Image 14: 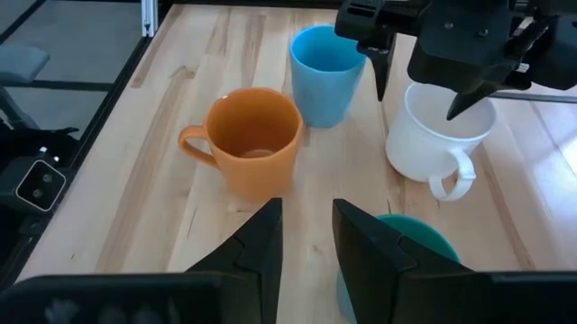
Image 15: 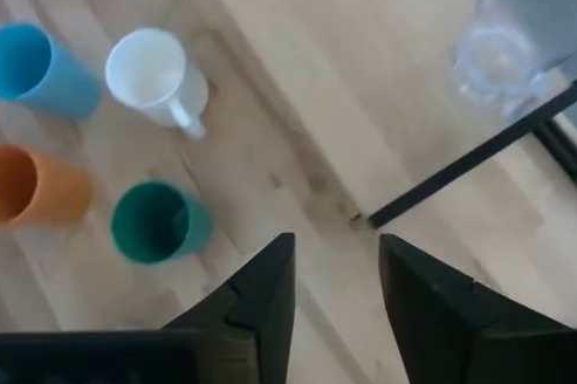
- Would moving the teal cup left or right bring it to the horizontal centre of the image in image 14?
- Left
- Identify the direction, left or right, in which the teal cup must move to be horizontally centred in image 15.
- Right
